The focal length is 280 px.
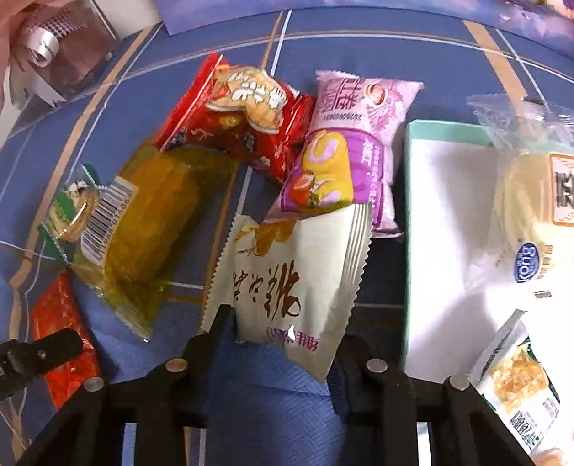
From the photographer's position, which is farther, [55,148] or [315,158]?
[55,148]

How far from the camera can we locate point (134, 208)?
124 mm

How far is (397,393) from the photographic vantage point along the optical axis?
0.065m

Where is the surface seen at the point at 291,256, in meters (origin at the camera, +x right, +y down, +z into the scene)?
(0.002, 0.008, 0.101)

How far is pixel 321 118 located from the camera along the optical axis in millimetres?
124

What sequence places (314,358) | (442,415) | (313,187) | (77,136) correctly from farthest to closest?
1. (77,136)
2. (313,187)
3. (314,358)
4. (442,415)

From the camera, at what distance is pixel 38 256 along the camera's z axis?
0.607 feet

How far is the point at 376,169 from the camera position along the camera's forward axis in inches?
4.44

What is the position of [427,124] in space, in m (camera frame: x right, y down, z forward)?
(0.069, -0.053, 0.117)

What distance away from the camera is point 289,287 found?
98 millimetres

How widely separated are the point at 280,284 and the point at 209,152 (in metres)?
0.086

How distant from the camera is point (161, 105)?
0.212 metres

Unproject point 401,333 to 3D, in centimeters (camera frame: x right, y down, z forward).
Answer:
(5.3, 4.6, 11.5)

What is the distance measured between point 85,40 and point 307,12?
0.302 metres

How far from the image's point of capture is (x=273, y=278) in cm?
10.3

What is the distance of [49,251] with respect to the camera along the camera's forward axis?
0.598 feet

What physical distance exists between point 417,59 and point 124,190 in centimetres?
22.7

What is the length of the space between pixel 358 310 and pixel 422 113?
0.130 meters

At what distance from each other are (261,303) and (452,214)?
0.104 m

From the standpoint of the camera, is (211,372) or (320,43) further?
(320,43)

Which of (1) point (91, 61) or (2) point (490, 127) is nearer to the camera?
(2) point (490, 127)

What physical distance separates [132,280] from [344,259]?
0.109m

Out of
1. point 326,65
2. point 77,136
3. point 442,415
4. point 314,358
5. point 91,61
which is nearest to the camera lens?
point 442,415
